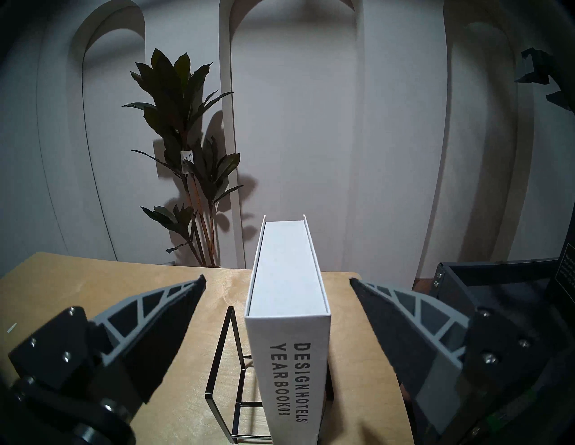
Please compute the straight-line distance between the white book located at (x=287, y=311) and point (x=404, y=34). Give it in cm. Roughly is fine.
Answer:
152
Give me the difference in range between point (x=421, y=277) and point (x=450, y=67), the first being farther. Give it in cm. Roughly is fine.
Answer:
54
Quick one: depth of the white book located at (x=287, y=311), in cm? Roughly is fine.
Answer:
12
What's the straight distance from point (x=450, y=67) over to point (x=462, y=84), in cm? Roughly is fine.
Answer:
14
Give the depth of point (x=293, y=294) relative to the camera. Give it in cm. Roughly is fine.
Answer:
13
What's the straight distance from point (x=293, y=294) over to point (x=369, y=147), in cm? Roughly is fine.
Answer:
128
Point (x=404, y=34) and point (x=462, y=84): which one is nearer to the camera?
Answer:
point (x=404, y=34)
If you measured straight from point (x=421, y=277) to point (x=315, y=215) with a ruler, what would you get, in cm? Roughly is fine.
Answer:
104
